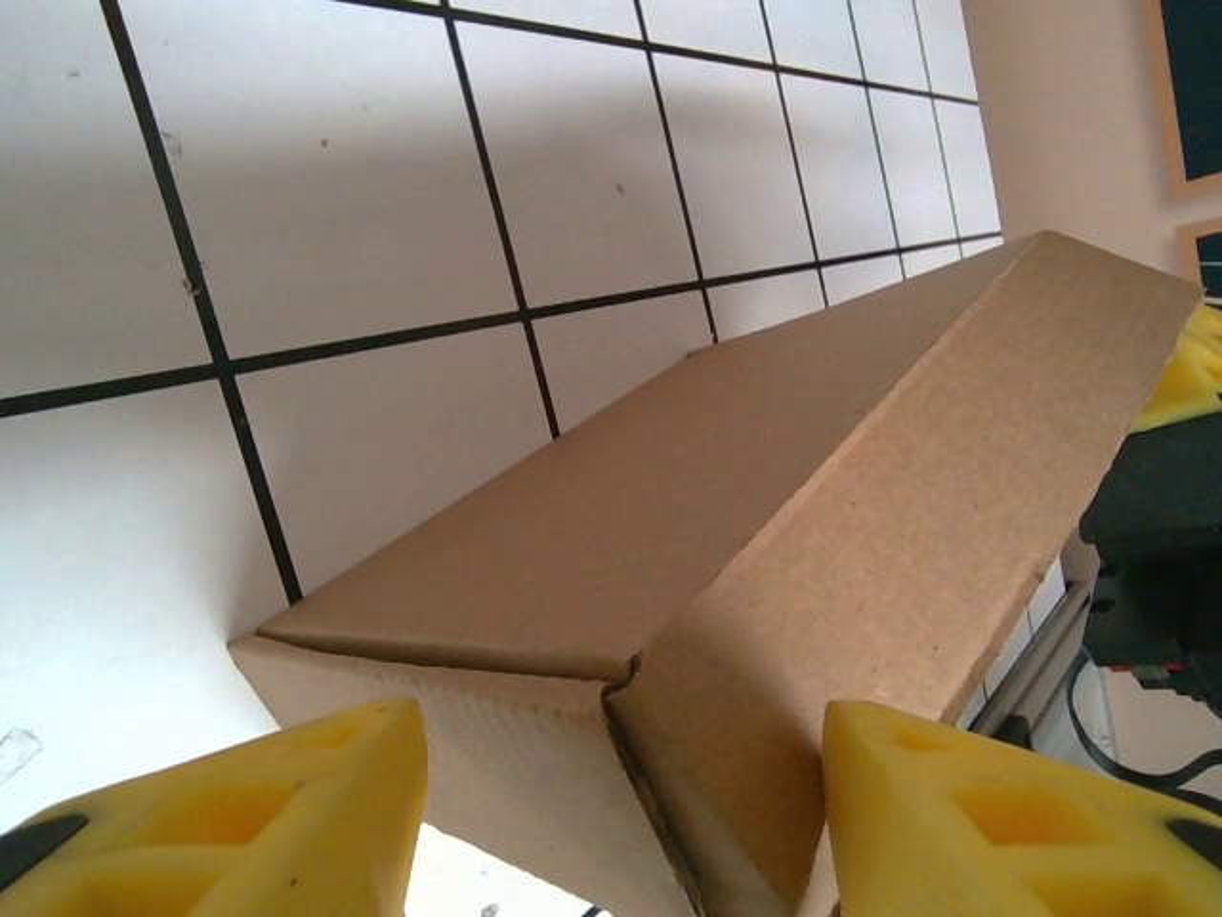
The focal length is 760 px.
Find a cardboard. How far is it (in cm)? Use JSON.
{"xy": [821, 514], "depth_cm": 11.2}
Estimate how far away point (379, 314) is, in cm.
21.9
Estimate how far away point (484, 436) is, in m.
0.241
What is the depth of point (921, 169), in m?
0.491
